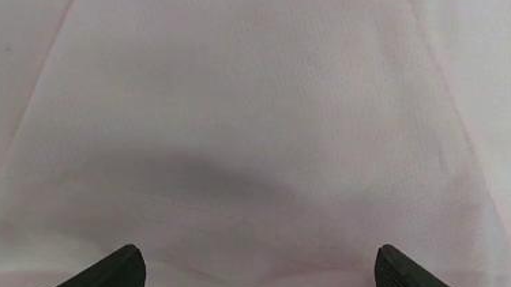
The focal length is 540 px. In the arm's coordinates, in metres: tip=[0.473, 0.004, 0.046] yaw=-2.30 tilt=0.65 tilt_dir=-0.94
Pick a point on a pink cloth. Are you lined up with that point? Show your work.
Pink cloth: pixel (262, 68)
Going straight down, the gripper lands at: (249, 237)
Error right in the image ≈ 0.006 m
Error up in the image ≈ 0.051 m
Image right, in the arm's axes = (cos(yaw), sin(yaw)) = (cos(-2.30), sin(-2.30)) = (-0.666, -0.746)
Image up, in the arm's axes = (-sin(yaw), cos(yaw)) = (0.746, -0.666)
Move = error right × image right + error up × image up = 0.006 × (-0.666, -0.746) + 0.051 × (0.746, -0.666) = (0.034, -0.038) m
New position = tip + move = (0.473, 0.004) + (0.034, -0.038) = (0.507, -0.034) m
Length of the move = √(0.034² + (-0.038)²) = 0.051 m
Lined up (within 0.02 m)? 0.051 ≥ 0.02, so no
